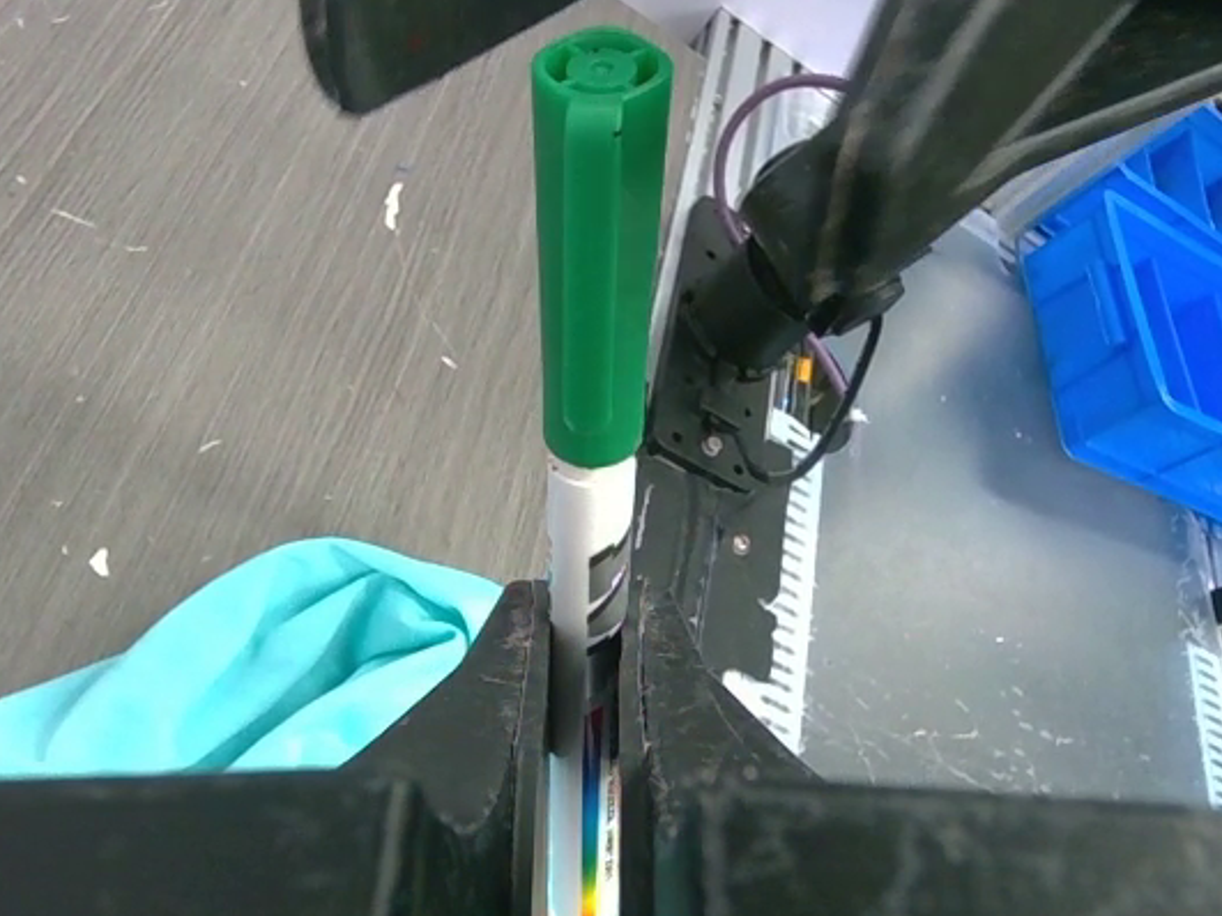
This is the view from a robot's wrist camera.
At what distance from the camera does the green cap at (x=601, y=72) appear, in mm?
84
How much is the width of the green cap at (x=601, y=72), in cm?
1.1
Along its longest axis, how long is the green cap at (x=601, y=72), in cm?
4.1
